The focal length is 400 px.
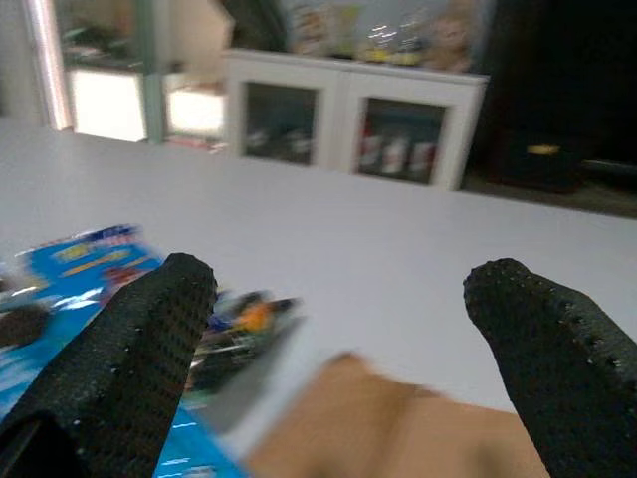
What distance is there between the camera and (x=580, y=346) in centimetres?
6.6

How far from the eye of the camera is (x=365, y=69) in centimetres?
99.4

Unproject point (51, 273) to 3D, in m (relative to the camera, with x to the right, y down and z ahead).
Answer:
(-0.176, 0.024, 0.265)

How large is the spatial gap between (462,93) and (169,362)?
40.40 inches

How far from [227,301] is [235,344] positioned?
5.0 cm

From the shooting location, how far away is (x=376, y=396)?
0.207 meters

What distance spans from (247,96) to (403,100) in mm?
421

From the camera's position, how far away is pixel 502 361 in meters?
0.090

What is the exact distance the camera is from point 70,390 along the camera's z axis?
0.055 metres

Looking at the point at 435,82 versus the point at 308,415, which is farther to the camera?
the point at 435,82

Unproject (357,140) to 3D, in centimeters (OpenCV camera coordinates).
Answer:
(10.9, -25.5, 107.1)

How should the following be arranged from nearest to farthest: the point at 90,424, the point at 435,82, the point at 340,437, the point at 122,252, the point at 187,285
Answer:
the point at 90,424 < the point at 187,285 < the point at 340,437 < the point at 122,252 < the point at 435,82

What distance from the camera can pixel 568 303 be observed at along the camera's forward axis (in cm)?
7.3

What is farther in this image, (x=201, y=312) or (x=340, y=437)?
(x=340, y=437)

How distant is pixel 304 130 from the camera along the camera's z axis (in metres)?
1.107

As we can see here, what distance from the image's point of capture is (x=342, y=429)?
194 mm

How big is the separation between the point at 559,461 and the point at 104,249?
312mm

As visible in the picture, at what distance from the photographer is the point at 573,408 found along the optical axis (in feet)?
0.222

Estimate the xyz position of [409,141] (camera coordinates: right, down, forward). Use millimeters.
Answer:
(244, -249, 1054)

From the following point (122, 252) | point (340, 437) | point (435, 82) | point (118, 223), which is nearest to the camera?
point (340, 437)

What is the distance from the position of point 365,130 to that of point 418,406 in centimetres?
94.8

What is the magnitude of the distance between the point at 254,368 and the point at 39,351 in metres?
0.119

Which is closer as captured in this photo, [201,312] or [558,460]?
[558,460]
